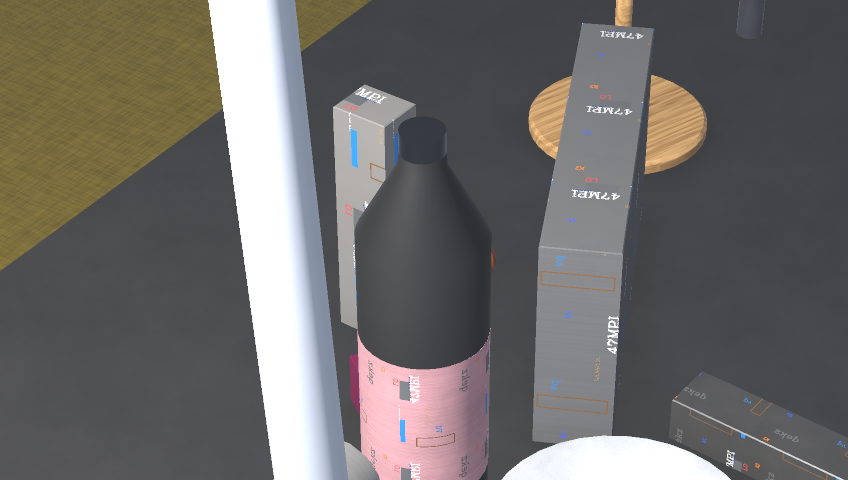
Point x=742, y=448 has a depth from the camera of 4.8ft.
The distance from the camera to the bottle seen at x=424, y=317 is 4.3ft.
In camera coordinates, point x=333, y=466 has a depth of 4.2ft.
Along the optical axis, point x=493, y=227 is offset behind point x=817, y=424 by 0.8ft.
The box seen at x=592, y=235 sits 4.7ft from the camera.
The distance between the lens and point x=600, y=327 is 4.7ft.
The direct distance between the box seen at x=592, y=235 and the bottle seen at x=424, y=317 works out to 0.5ft.
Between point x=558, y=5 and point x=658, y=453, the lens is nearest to point x=658, y=453.
